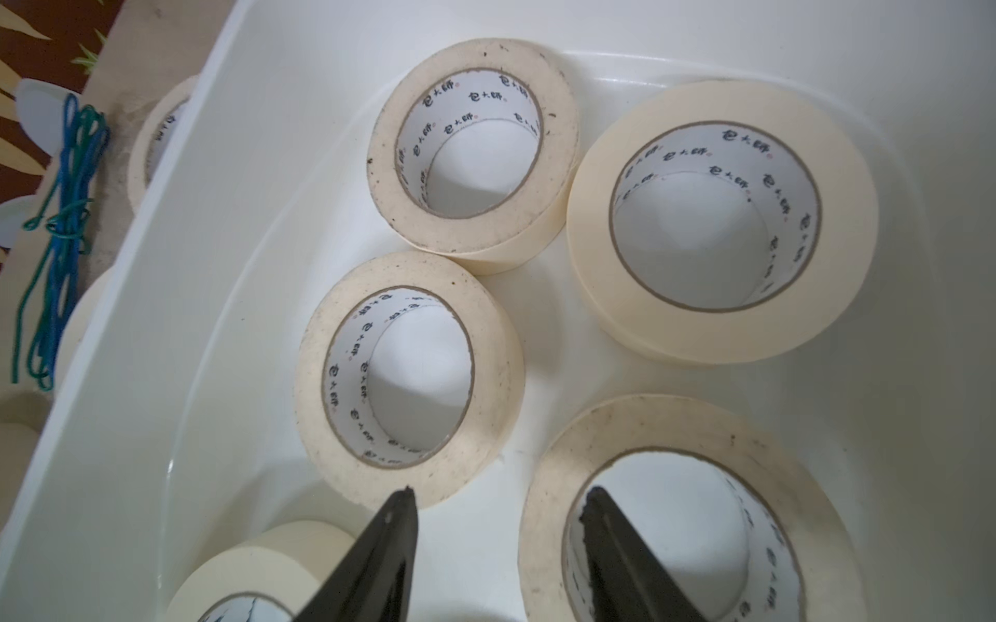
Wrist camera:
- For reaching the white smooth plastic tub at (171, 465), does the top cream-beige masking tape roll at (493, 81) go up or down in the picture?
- down
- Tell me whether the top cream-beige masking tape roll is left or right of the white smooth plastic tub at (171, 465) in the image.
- right
